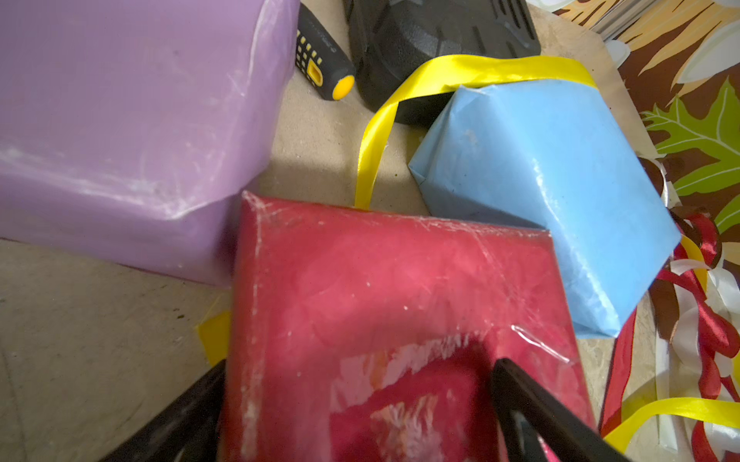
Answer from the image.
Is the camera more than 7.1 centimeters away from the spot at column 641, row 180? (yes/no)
Yes
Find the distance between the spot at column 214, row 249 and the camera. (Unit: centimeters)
Approx. 8.6 centimeters
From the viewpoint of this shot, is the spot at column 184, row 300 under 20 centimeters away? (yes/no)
Yes
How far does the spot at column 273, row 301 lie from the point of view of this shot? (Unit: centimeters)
Approx. 6.7 centimeters
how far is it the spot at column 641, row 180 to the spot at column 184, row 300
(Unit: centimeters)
Approx. 28.4 centimeters
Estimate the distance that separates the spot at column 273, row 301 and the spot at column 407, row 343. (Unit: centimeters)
Approx. 4.1 centimeters
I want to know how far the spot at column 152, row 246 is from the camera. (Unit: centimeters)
Approx. 8.2 centimeters
